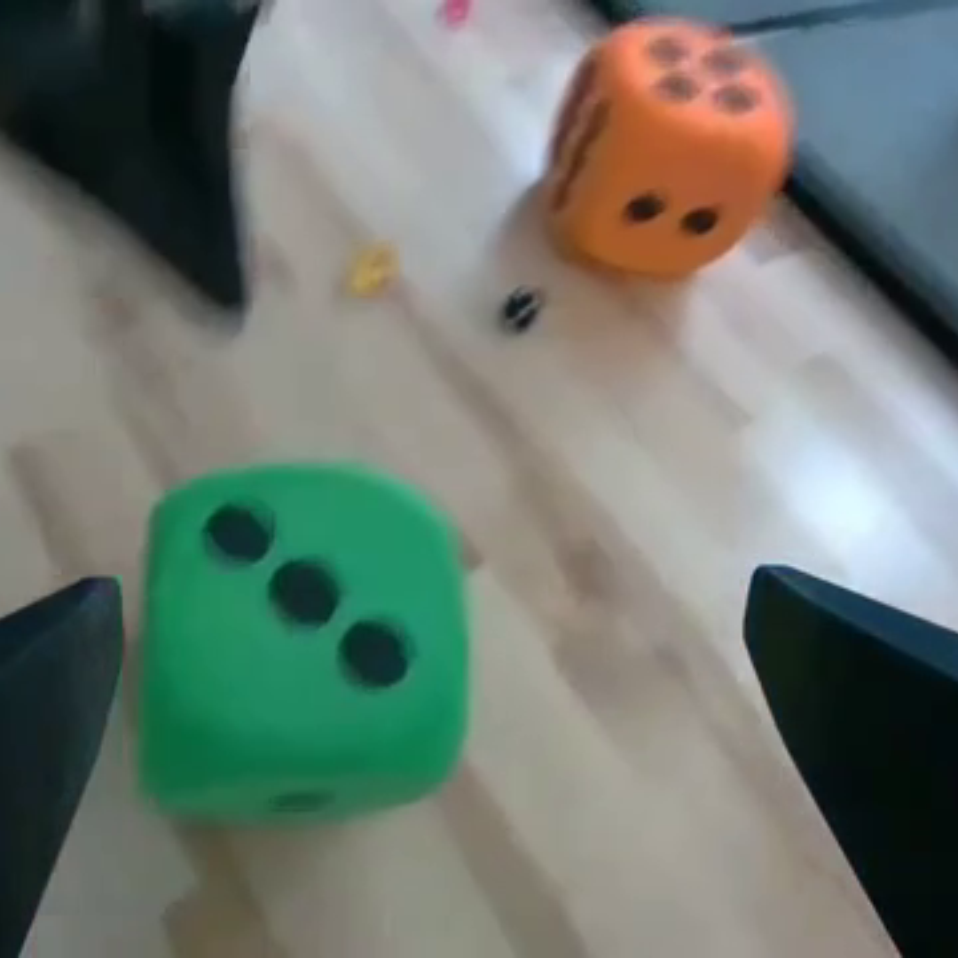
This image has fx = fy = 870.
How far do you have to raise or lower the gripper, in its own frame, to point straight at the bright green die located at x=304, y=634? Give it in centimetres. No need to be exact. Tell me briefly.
The gripper should go 5 centimeters down.
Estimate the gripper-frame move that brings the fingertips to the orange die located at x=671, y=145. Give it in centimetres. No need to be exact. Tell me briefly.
Should be 11 centimeters right, 6 centimeters up and 27 centimeters forward.
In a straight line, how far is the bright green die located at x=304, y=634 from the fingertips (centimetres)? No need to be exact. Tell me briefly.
About 10 centimeters straight-line.
